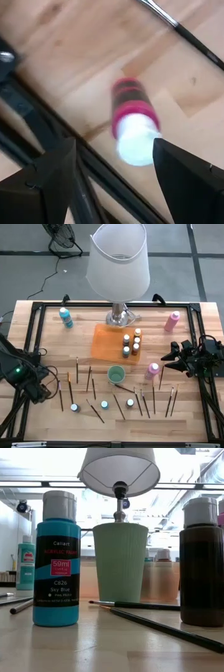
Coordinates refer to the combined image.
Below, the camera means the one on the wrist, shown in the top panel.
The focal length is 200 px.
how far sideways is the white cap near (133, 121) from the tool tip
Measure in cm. Approximately 1.4cm right.
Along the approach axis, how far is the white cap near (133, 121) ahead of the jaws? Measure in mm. Around 21mm to go.
